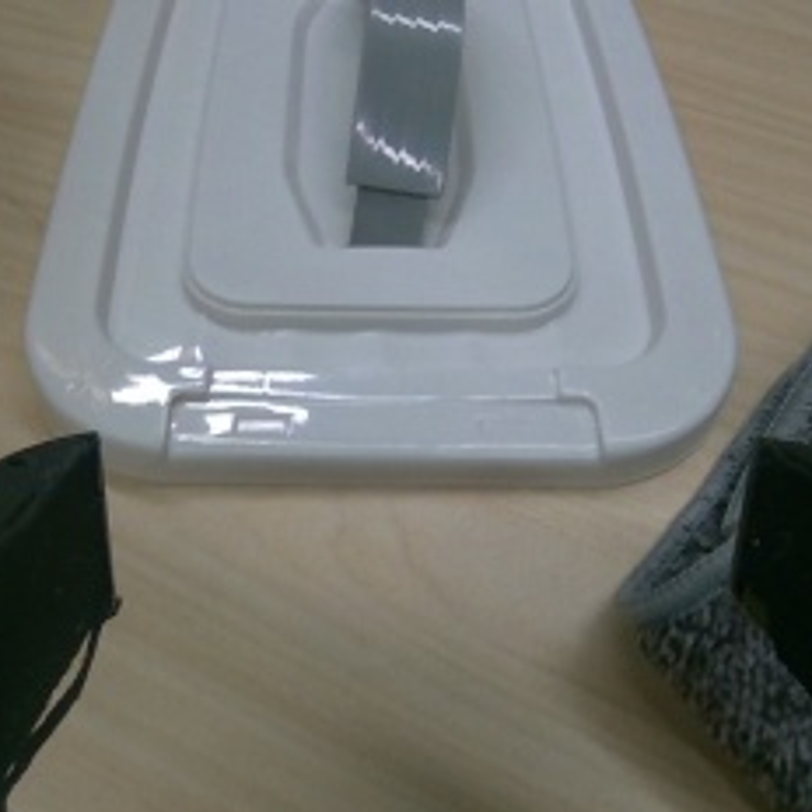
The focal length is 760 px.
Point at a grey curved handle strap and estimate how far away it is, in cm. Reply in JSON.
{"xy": [400, 61], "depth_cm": 18.5}
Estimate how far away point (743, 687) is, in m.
0.124
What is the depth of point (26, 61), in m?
0.249
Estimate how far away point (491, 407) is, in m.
0.169
